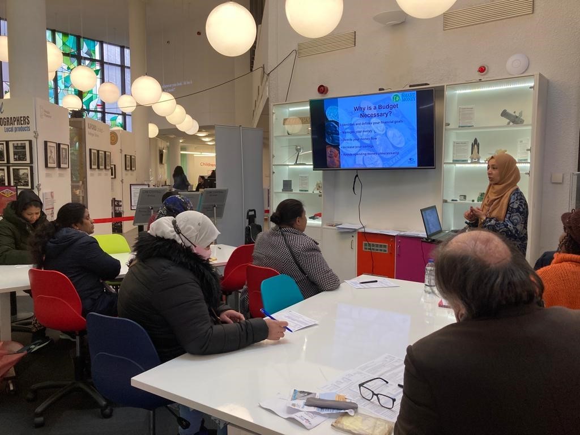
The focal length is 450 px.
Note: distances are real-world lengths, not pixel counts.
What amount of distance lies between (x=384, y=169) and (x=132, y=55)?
8181mm

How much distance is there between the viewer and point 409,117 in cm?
500

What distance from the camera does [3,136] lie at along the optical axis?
5836 millimetres

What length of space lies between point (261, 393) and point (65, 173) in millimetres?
6116

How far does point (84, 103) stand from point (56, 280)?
1412cm

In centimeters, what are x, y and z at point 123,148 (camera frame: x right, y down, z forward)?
(-385, -159, 1028)

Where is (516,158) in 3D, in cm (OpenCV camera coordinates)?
(234, -61, 460)

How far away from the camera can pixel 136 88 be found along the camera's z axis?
19.3ft

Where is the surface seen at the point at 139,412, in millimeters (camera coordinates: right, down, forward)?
(-992, 1287, 2939)

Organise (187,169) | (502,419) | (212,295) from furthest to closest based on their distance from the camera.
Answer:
(187,169) → (212,295) → (502,419)

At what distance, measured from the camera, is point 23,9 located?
19.6 feet

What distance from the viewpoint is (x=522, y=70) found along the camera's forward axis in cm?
458

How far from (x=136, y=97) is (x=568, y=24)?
16.6ft

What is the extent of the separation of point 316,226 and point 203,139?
12270mm

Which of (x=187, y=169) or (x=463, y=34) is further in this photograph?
(x=187, y=169)

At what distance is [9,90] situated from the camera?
6113mm

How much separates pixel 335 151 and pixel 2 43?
462 centimetres

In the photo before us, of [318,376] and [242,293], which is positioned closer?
[318,376]

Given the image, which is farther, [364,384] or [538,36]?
[538,36]

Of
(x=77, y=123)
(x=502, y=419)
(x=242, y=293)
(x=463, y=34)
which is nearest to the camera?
(x=502, y=419)

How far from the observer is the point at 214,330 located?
186cm

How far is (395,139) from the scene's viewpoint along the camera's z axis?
16.9 ft

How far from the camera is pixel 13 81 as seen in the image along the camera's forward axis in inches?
236
